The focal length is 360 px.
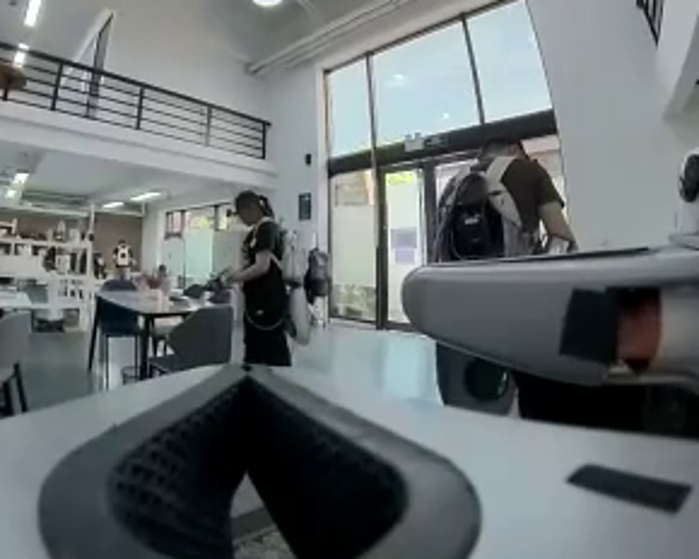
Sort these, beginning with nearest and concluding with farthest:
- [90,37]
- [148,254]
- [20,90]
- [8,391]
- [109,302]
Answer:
[8,391] < [109,302] < [20,90] < [90,37] < [148,254]

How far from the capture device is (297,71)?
564.5 centimetres

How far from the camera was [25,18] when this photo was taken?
321.6cm

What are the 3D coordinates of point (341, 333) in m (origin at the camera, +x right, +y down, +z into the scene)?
(-0.105, 0.752, 5.202)

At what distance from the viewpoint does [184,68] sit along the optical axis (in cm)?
459.2

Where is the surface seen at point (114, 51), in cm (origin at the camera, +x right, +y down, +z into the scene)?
(-314.6, -312.2, 364.1)

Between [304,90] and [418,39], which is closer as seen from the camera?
[418,39]

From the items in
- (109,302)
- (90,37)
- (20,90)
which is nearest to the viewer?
(109,302)

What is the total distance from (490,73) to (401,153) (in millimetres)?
1602

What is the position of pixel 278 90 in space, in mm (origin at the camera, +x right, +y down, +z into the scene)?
(-1169, -3423, 5927)

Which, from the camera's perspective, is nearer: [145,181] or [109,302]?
[109,302]

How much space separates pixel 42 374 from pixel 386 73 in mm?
5725

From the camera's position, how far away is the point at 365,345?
4.633 metres

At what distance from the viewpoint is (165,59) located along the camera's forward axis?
429.0 centimetres

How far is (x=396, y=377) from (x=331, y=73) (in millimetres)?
4855

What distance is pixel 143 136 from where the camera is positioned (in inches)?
153.75

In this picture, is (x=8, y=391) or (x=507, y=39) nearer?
(x=8, y=391)

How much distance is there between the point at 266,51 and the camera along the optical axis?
5.611m

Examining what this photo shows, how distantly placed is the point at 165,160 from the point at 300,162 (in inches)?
90.16

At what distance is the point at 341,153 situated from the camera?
221.24 inches

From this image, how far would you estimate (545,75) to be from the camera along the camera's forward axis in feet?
12.161

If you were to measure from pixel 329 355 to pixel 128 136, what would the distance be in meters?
3.635

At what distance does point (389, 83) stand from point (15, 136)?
5131mm
